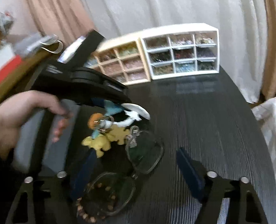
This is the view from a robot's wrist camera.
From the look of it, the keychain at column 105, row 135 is 20.9 cm from the camera.
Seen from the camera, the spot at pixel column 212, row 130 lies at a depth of 17.0 cm.
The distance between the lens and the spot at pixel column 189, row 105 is 22.3 cm.
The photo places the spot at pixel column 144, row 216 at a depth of 11.5 cm.
